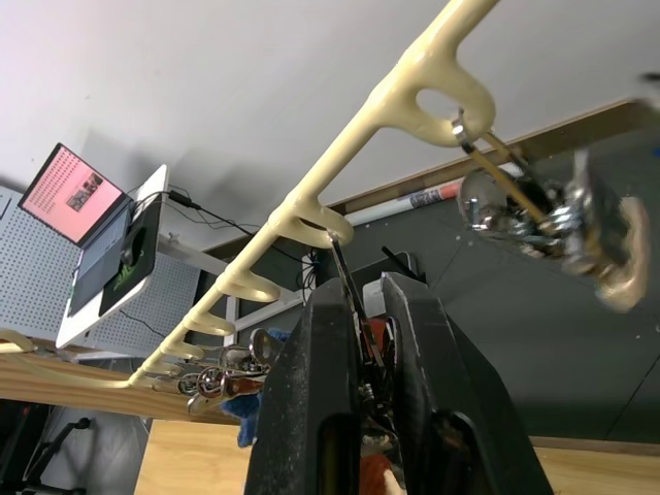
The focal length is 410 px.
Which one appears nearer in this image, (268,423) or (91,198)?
(268,423)

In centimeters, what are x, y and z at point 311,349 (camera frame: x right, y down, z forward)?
(-0.3, 1.8, 6.8)

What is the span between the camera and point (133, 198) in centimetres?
115.1

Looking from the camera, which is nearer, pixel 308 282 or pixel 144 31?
pixel 144 31

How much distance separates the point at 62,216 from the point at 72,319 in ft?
1.028

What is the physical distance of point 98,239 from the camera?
1196 mm

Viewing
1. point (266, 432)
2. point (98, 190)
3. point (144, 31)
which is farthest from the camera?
point (98, 190)

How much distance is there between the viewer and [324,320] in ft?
0.240

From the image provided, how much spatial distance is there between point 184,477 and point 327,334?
1.677 feet

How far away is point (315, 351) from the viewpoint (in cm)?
6.7

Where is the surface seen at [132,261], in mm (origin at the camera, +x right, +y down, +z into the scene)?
(-472, 40, 957)

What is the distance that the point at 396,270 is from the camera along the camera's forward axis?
3.553 feet

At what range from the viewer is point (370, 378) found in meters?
0.078

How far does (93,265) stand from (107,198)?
7.77 inches

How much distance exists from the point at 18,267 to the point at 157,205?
2.109ft

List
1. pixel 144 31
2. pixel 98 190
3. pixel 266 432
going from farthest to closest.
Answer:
pixel 98 190 → pixel 144 31 → pixel 266 432

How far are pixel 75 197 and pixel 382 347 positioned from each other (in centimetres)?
131.1

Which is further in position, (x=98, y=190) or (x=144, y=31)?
(x=98, y=190)

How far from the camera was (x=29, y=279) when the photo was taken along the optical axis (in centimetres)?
126.6

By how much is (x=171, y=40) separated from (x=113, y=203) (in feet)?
1.824

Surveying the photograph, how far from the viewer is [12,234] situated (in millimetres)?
1259

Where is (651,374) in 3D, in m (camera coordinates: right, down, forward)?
(0.590, 0.239, 0.727)

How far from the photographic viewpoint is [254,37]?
81.7 centimetres
